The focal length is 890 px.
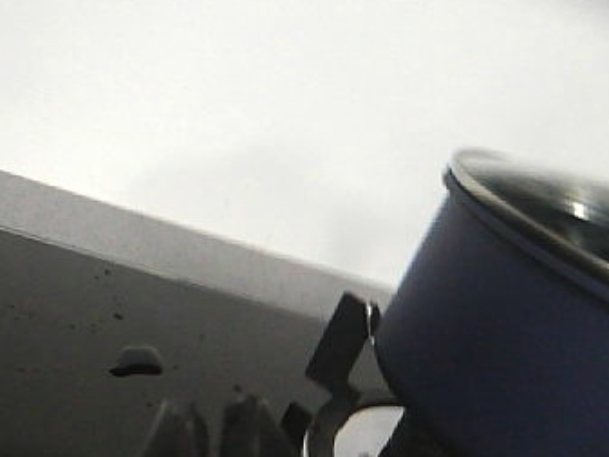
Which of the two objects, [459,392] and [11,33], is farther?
[11,33]

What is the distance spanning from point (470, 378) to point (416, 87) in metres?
0.313

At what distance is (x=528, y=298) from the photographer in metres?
0.304

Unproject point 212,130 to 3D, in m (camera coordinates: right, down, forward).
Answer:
(-0.060, -0.064, 0.578)

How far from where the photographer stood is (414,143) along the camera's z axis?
2.013ft

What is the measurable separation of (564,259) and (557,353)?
0.031 metres

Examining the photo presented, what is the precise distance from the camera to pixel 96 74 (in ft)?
1.790

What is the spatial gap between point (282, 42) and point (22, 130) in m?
0.174

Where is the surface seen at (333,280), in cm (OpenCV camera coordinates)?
(2.0, 3.7, 62.8)

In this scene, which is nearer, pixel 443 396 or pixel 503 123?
pixel 443 396

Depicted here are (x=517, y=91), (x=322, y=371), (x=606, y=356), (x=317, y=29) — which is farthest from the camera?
(x=517, y=91)

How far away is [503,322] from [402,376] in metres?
0.056

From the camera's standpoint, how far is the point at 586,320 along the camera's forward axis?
0.955 feet

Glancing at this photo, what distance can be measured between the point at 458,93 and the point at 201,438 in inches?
20.75

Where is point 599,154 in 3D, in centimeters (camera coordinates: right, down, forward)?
(20.4, -5.2, 64.8)

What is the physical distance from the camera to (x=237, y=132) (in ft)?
1.912

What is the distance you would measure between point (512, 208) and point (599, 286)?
0.137ft

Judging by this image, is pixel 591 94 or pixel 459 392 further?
pixel 591 94

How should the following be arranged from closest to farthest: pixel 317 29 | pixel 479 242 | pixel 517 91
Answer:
pixel 479 242 → pixel 317 29 → pixel 517 91

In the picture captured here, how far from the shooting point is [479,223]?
0.324 meters

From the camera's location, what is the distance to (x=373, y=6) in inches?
22.28

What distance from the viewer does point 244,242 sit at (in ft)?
2.031

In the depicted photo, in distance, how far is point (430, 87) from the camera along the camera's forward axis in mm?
599
